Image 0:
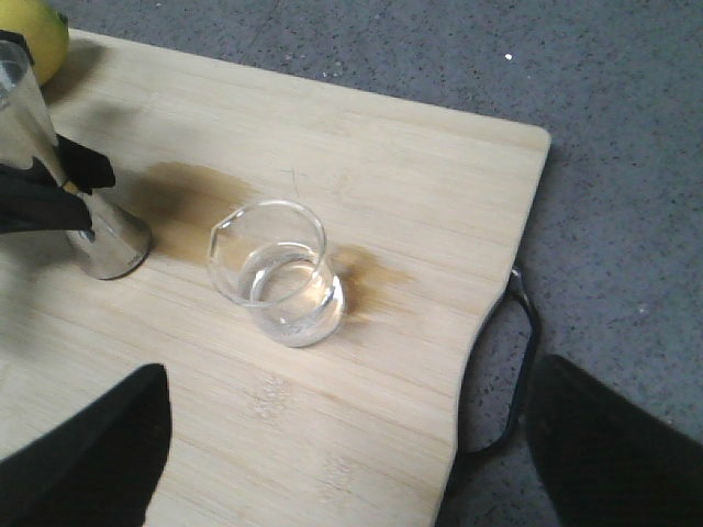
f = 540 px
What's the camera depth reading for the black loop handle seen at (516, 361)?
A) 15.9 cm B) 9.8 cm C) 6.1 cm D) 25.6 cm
D)
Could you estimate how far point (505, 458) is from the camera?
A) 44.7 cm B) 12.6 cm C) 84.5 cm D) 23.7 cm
D)
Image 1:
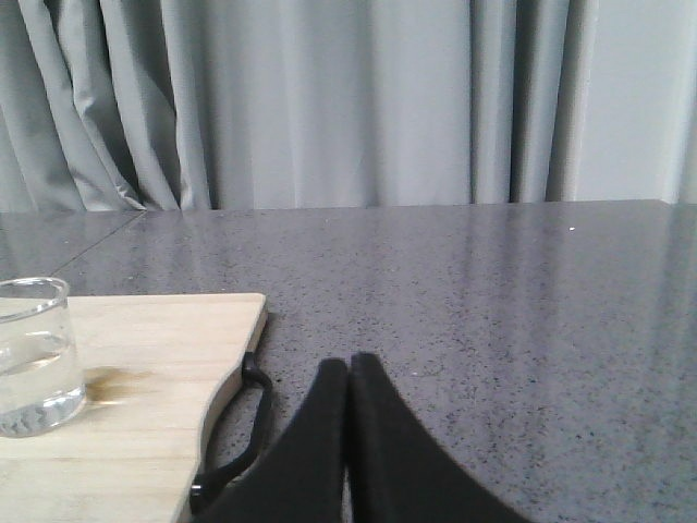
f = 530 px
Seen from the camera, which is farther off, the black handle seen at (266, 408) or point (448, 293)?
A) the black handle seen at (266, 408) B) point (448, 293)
B)
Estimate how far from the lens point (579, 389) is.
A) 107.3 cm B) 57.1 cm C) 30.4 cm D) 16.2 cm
C)
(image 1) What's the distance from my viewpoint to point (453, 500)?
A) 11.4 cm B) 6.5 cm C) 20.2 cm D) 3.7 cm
B)
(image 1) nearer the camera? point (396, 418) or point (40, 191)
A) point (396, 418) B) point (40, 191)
A)
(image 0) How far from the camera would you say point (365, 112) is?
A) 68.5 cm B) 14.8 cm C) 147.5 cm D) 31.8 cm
D)
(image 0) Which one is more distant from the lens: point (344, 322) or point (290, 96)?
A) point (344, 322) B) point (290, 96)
B)
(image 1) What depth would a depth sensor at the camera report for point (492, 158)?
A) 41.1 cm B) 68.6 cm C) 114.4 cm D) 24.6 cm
B)
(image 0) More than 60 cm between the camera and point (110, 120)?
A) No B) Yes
A)
